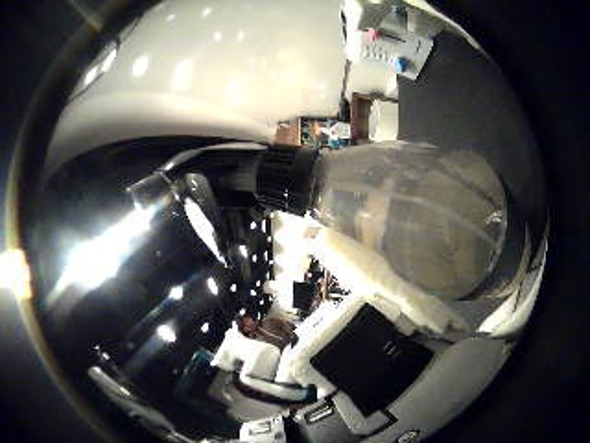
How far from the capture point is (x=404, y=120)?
28.5 cm

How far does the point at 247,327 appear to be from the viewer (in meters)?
1.41
